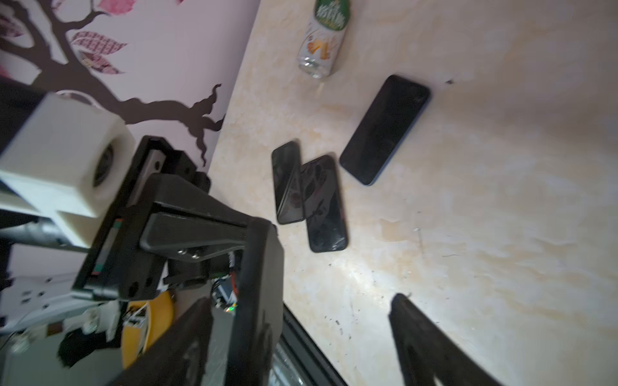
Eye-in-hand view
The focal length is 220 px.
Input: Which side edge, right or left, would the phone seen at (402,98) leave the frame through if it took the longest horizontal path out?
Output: left
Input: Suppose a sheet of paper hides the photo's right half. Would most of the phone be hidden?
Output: yes
